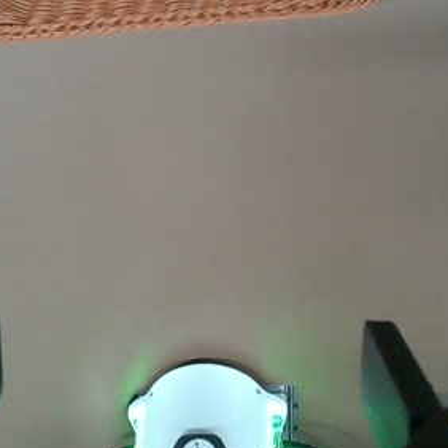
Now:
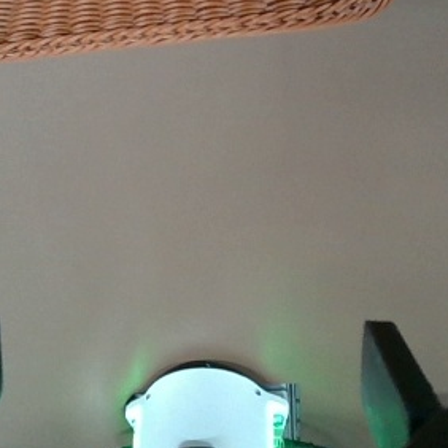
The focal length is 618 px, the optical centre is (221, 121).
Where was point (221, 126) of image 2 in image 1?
[234, 116]
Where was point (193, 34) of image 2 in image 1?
[216, 17]
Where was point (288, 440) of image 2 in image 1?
[286, 442]
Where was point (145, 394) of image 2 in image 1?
[147, 393]
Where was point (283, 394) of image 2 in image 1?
[282, 396]
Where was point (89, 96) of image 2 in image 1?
[118, 84]
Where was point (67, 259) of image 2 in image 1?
[84, 246]
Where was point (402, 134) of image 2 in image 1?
[396, 127]
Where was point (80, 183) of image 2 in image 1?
[102, 169]
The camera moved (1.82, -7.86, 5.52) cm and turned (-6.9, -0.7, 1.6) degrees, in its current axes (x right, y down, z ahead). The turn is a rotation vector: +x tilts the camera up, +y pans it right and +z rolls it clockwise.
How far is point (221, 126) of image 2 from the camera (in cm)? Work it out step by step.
Same point in image 1: (234, 116)
Lens distortion: small
Without the rotation = (234, 116) rotated by (6.9, 0.7, -1.6) degrees = (241, 41)
Shift in y = 41 - 126 = -85 px
Pixels from centre = 41 - 121 = -80 px
Depth = (focal length * move down - pixels from centre * move ahead) / shift = (618 * (-7.86) - (-80) * 5.52) / (-85) = (-4857.48 - (-441.6)) / (-85) = -4415.88 / (-85) = 52.0 cm
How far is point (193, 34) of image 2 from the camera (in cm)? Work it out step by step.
Same point in image 1: (216, 17)
Lens distortion: small
Without the rotation = (216, 17) rotated by (6.9, 0.7, -1.6) degrees = (219, -61)
Shift in y = -61 - 34 = -95 px
Pixels from centre = -61 - 121 = -182 px
Depth = (focal length * move down - pixels from centre * move ahead) / shift = (618 * (-7.86) - (-182) * 5.52) / (-95) = (-4857.48 - (-1004.64)) / (-95) = -3852.84 / (-95) = 40.6 cm
